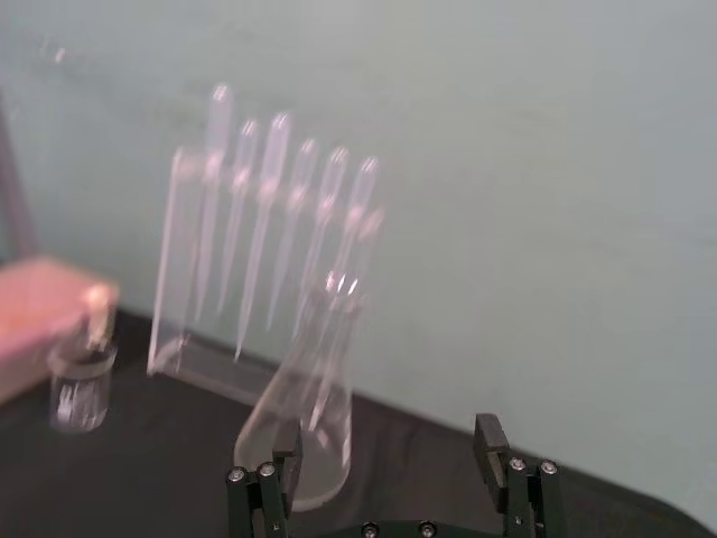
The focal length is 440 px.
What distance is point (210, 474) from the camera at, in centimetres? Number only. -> 30.3
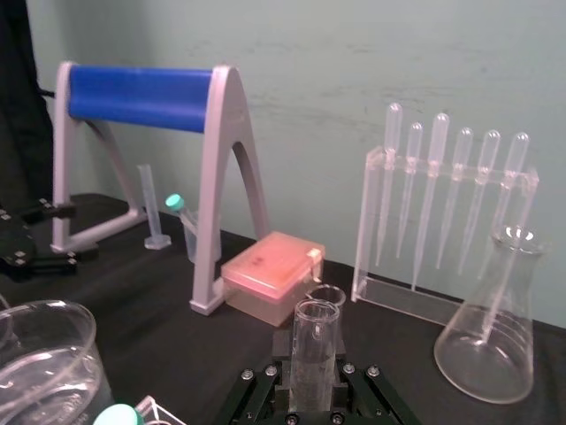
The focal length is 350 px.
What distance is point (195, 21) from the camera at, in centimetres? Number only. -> 79.6
